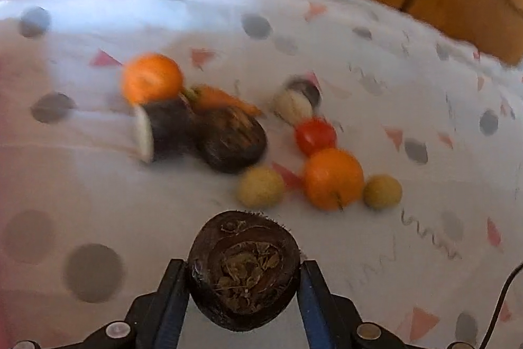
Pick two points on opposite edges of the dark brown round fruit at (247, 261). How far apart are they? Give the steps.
Actual span ≈ 4.4 cm
Edge pixels: (216, 324), (269, 218)
Apparent span = √((269 − 216)² + (324 − 218)²) = 119 px
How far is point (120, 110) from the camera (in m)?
0.209
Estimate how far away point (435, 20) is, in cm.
45.3
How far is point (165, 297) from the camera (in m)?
0.089
